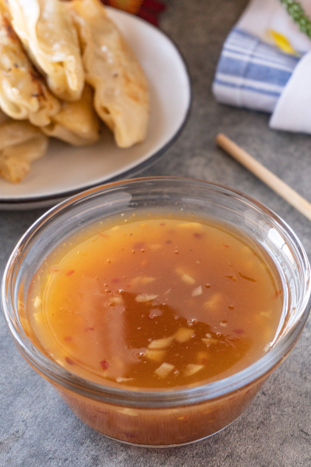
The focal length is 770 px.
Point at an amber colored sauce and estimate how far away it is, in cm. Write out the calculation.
Location: (156, 302)
Opposite edges: (27, 306), (281, 298)
Span in the image = sqrt((281 - 27)^2 + (306 - 298)^2) = 254 px
Real span ≈ 9.0 cm
Distance from the camera = focal length * real span / span in the image = 770 * 9.0 / 254 = 27.3 cm
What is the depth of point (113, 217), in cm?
30.2
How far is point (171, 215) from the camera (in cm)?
30.3
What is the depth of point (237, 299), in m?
0.27
